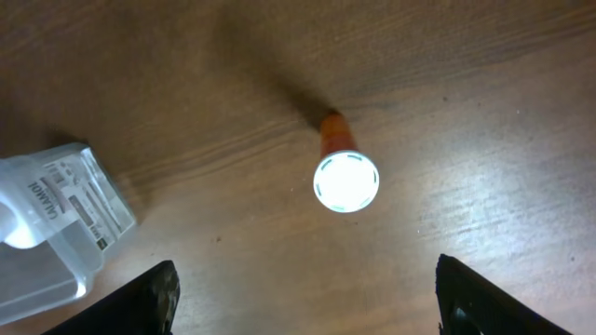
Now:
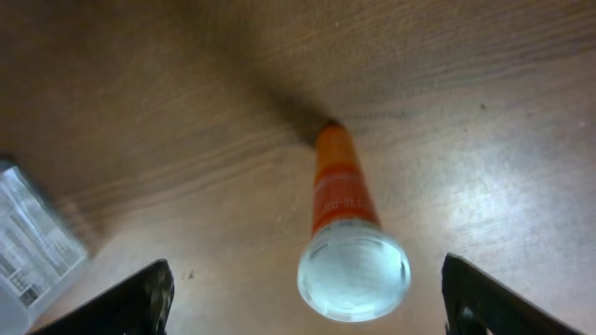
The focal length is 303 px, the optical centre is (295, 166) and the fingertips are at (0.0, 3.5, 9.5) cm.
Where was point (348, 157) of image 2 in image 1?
[344, 129]
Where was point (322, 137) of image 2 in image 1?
[325, 121]
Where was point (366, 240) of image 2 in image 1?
[353, 156]
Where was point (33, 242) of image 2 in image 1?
[102, 204]
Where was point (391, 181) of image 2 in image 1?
[379, 157]
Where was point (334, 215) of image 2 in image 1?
[334, 150]
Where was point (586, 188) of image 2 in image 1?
[526, 162]
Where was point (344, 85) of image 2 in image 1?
[341, 83]
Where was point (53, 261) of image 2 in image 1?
[116, 220]
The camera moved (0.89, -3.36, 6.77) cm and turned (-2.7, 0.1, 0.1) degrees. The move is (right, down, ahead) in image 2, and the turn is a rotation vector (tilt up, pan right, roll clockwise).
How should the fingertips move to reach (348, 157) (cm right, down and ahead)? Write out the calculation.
In image 1: (344, 129)
Lens distortion: small
Without the rotation = (344, 129) rotated by (2.7, -0.1, -0.1) degrees = (344, 114)
Disparity in y = 114 - 157 = -43 px
Pixels from centre = 114 - 166 = -52 px
Depth = (focal length · move down - pixels from centre · move ahead) / disparity = (303 · (-3.36) - (-52) · 6.77) / (-43) = (-1018.08 - (-352.04)) / (-43) = -666.04 / (-43) = 15.5 cm
Right of the camera = (x - centre x) · depth / focal length = (348 - 295) · 15.5 / 303 = 2.7 cm
Down from the camera = (y - centre y) · depth / focal length = (157 - 166) · 15.5 / 303 = -0.5 cm
From the fingertips = (right, down, depth) - fingertips = (2.7, -0.5, 15.5) - (0.0, 3.5, 9.5) = (2.7, -4.0, 6.0) cm
Between the fingers? no
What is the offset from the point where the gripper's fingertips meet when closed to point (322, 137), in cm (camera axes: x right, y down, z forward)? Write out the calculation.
In image 1: (325, 121)
Lens distortion: small
Without the rotation = (325, 121) rotated by (2.7, -0.1, -0.1) degrees = (325, 106)
Disparity in y = 106 - 137 = -31 px
Pixels from centre = 106 - 166 = -60 px
Depth = (focal length · move down - pixels from centre · move ahead) / disparity = (303 · (-3.36) - (-60) · 6.77) / (-31) = (-1018.08 - (-406.2)) / (-31) = -611.88 / (-31) = 19.7 cm
Right of the camera = (x - centre x) · depth / focal length = (322 - 295) · 19.7 / 303 = 1.8 cm
Down from the camera = (y - centre y) · depth / focal length = (137 - 166) · 19.7 / 303 = -1.9 cm
From the fingertips = (right, down, depth) - fingertips = (1.8, -1.9, 19.7) - (0.0, 3.5, 9.5) = (1.8, -5.4, 10.2) cm
Between the fingers? no
